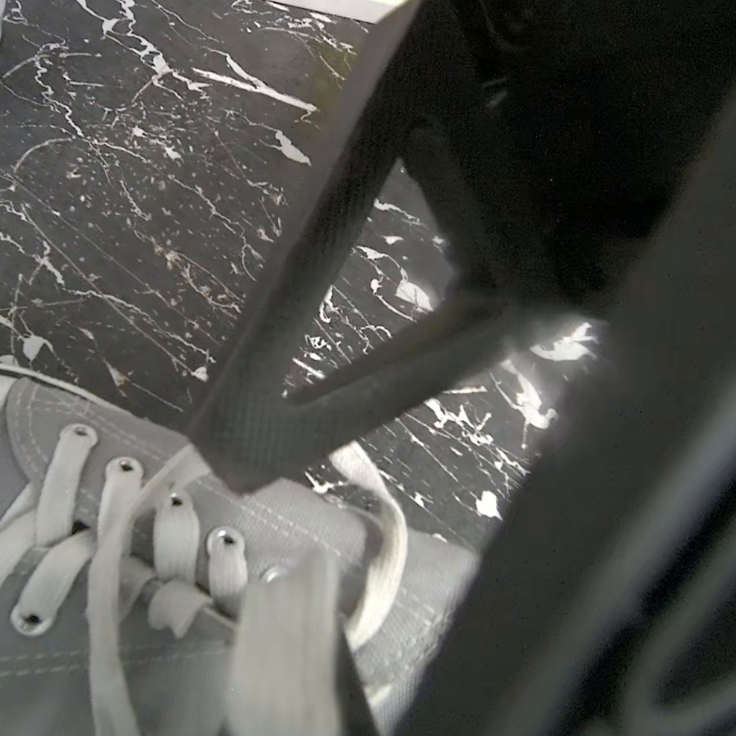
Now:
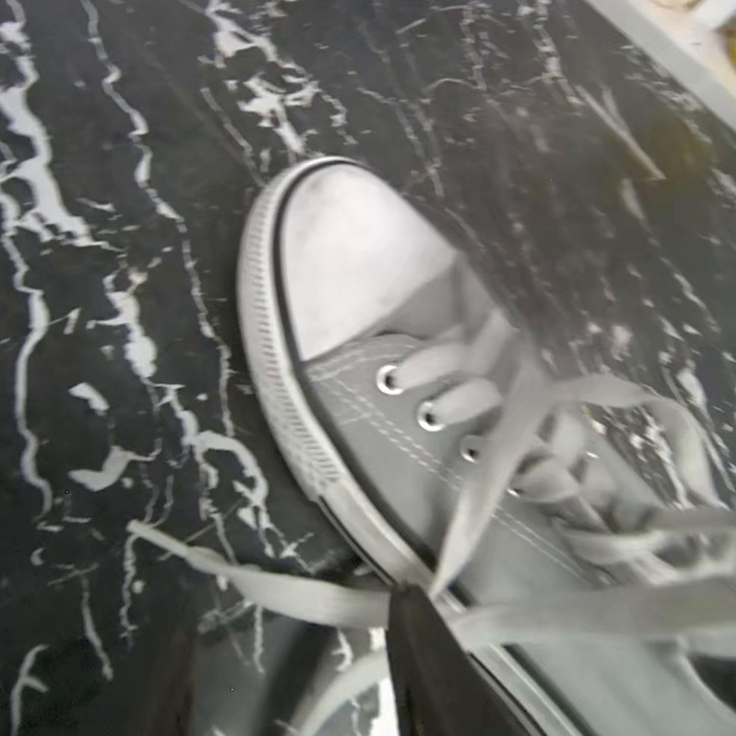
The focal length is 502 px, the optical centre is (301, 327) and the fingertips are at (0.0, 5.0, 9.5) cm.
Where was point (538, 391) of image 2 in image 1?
[127, 504]
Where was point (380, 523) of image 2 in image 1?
out of view
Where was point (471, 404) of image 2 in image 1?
[58, 577]
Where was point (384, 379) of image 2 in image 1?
out of view
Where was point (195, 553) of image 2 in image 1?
out of view
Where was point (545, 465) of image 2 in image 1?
[158, 593]
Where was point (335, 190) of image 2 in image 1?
out of view
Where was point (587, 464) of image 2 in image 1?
[210, 558]
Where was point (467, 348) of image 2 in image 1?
[35, 514]
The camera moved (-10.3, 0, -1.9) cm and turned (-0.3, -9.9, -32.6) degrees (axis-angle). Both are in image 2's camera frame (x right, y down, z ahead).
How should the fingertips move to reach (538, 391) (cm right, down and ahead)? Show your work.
In image 1: (127, 504)
Lens distortion: small
With the camera's turn undone = (127, 504) rotated by (0.3, 9.9, 32.6) degrees = (153, 400)
Parallax in x = 153 - 538 = -385 px
Pixels from centre = 153 - 301 = -148 px
Depth = (focal length * move right - pixels from centre * move ahead) / parallax = (502 * (-10.3) - (-148) * (-1.9)) / (-385) = (-5170.6 - 281.2) / (-385) = -5451.8 / (-385) = 14.2 cm
Right of the camera = (x - centre x) * depth / focal length = (538 - 301) * 14.2 / 502 = 6.7 cm
Down from the camera = (y - centre y) * depth / focal length = (391 - 327) * 14.2 / 502 = 1.8 cm
From the fingertips = (right, down, depth) - fingertips = (6.7, 1.8, 14.2) - (0.0, 5.0, 9.5) = (6.7, -3.2, 4.7) cm
Would the fingertips close on that exact spot? no
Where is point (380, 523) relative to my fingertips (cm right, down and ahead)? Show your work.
In image 1: out of view, so can't triangulate
Depth ~ 14.3 cm
Right of the camera ~ 2.3 cm
Down from the camera ~ 5.3 cm
From the fingertips = (right, down, depth) - fingertips = (2.3, 5.3, 14.3) - (0.0, 5.0, 9.5) = (2.3, 0.3, 4.8) cm
Would the fingertips close on that exact spot? no
